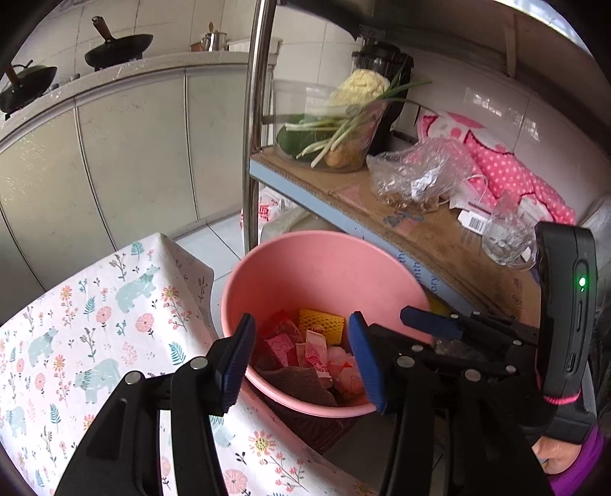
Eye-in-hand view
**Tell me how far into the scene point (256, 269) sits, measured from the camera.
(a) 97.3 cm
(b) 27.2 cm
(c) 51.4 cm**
(b) 27.2 cm

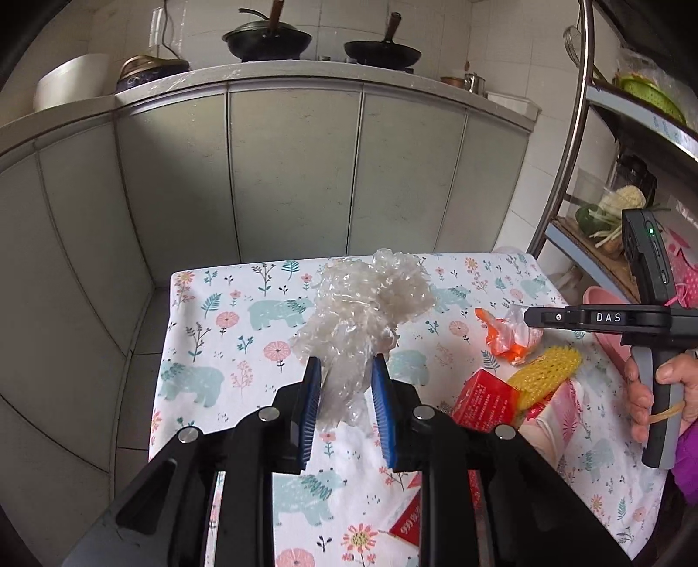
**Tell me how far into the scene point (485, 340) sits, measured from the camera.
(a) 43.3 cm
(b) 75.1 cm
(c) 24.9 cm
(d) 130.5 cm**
(c) 24.9 cm

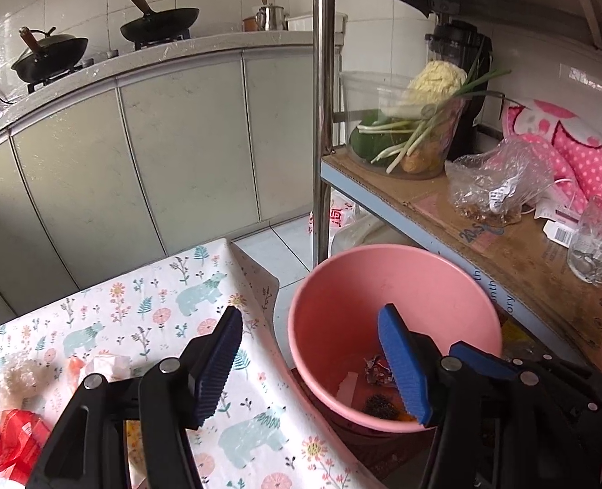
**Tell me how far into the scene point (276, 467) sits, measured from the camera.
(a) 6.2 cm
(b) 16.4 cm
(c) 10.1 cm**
(b) 16.4 cm

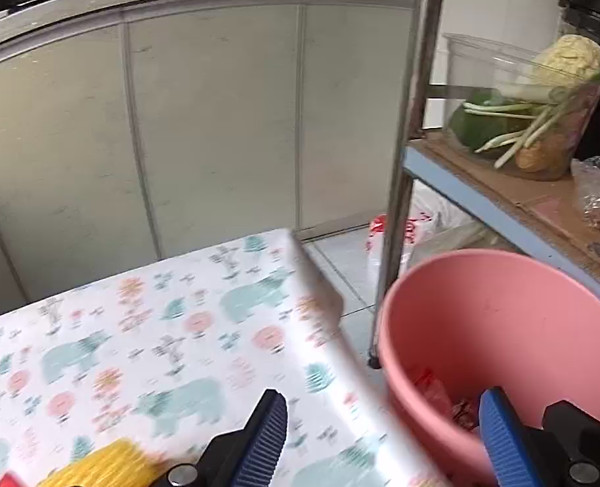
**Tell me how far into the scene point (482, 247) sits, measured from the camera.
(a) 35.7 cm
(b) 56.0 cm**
(b) 56.0 cm

